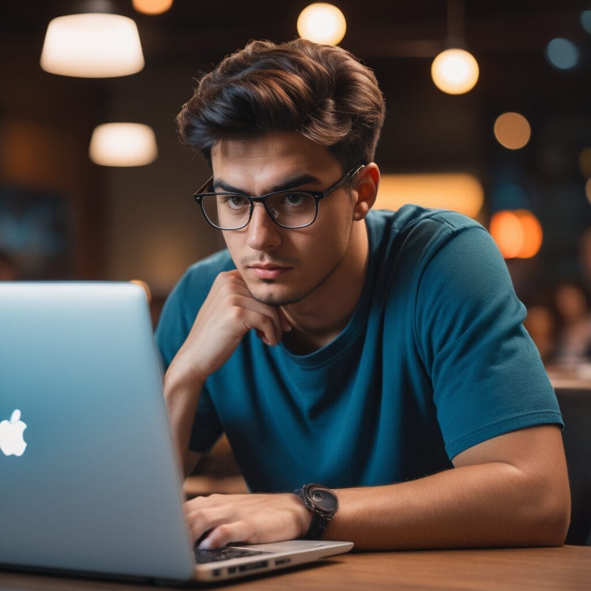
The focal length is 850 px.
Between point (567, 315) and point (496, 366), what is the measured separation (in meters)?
5.89

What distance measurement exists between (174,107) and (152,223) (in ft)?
3.73

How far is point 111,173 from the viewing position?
820 centimetres

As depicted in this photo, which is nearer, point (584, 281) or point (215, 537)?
point (215, 537)

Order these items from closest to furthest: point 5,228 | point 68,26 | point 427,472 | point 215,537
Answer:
point 215,537 < point 427,472 < point 68,26 < point 5,228

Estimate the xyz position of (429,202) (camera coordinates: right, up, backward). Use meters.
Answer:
(1.33, 0.92, -8.45)

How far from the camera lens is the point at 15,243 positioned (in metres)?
7.02

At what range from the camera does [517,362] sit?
1326 millimetres

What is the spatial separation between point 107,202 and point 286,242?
23.0 feet

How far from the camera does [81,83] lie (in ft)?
25.6

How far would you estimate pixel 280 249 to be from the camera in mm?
1454

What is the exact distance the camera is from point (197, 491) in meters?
1.73

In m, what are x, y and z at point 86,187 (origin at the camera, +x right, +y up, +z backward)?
(-1.92, 0.99, -7.86)

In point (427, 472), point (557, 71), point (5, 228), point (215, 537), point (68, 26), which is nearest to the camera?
point (215, 537)

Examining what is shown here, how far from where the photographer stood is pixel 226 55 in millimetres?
1722

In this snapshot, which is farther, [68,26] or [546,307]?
[546,307]

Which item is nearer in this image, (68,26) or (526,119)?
(68,26)

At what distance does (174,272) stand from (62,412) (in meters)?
7.53

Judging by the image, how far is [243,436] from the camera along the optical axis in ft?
5.73

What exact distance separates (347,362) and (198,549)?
2.10 ft

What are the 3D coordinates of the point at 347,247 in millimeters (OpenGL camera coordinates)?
(96, 89, -1594)

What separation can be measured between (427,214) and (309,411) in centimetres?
44

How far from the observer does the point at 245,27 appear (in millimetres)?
7309
